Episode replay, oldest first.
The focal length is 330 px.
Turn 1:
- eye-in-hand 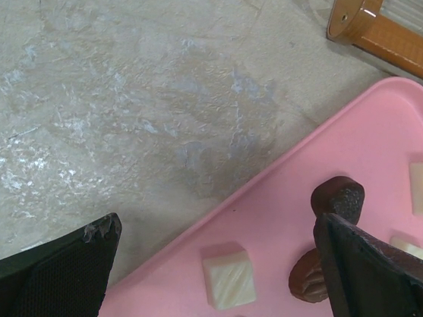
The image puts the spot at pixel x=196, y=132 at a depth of 188 mm.
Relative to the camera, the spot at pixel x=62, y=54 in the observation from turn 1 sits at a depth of 178 mm.
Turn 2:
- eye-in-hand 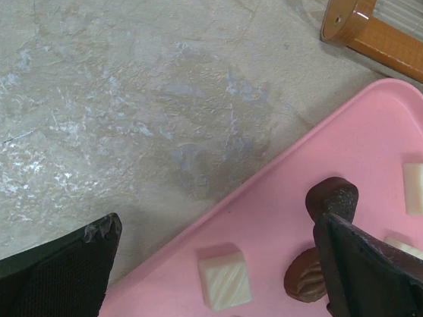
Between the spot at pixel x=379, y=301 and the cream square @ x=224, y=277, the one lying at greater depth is the cream square @ x=224, y=277.
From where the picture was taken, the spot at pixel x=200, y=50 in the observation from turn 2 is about 193 mm away.
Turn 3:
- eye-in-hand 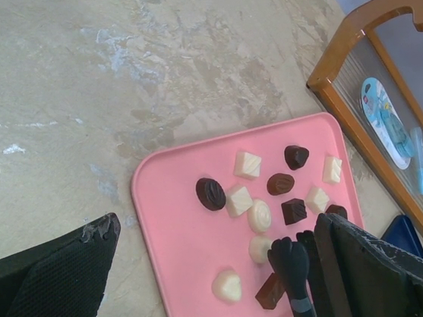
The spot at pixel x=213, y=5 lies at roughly 369 mm from the camera.
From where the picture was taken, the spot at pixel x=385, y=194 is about 511 mm away.
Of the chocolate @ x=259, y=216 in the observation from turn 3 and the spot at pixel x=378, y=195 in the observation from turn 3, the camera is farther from the spot at pixel x=378, y=195 in the observation from turn 3.
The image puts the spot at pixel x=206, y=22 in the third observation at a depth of 361 mm.
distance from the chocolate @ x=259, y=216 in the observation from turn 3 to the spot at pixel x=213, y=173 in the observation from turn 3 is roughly 69 mm
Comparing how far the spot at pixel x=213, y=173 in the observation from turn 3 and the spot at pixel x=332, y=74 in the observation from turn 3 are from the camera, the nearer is the spot at pixel x=213, y=173 in the observation from turn 3.
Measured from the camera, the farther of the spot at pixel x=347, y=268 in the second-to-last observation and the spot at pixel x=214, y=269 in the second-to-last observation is the spot at pixel x=214, y=269 in the second-to-last observation.
